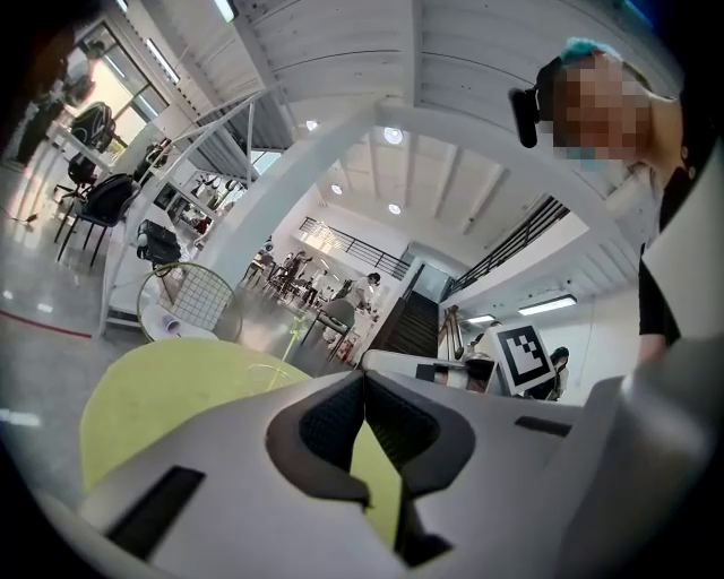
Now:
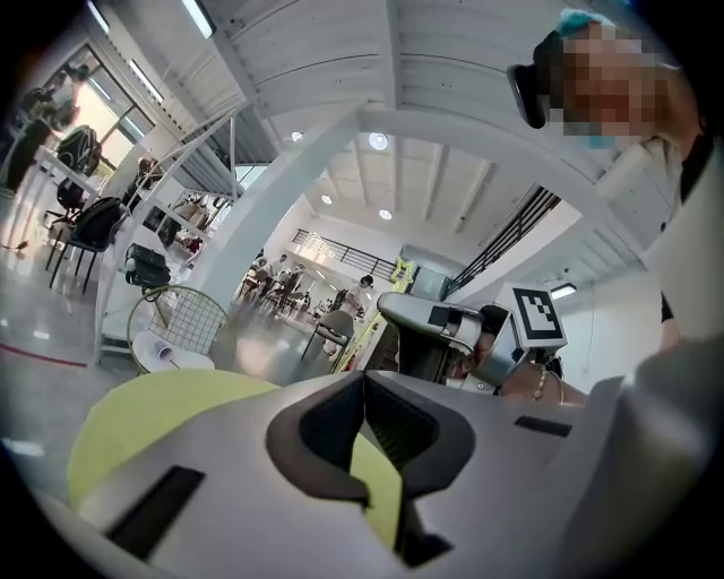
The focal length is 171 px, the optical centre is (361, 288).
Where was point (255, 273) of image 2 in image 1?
[260, 257]
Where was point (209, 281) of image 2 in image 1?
[220, 260]
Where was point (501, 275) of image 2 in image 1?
[504, 280]
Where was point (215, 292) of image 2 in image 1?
[224, 272]
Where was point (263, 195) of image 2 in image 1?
[277, 181]
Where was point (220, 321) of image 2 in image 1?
[227, 300]
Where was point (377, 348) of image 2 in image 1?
[375, 340]
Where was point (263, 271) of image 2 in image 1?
[268, 256]
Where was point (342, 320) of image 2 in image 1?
[343, 309]
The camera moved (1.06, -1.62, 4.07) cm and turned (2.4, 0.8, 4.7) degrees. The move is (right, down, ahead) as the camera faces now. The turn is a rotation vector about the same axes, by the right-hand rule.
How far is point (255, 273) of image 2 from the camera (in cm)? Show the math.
In image 1: (260, 257)
Lens distortion: too large to triangulate
Estimated depth ≈ 342.1 cm
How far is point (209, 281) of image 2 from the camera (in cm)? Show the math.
In image 1: (220, 260)
Lens distortion: too large to triangulate
Estimated depth ≈ 76.7 cm
